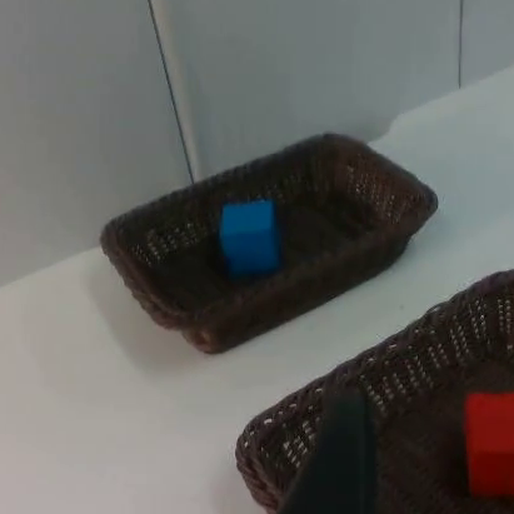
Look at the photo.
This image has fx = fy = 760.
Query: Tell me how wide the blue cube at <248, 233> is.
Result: 0.055 metres
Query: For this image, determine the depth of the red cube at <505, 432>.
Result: 0.509 metres
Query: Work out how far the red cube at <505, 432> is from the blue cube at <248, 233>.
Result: 0.300 metres
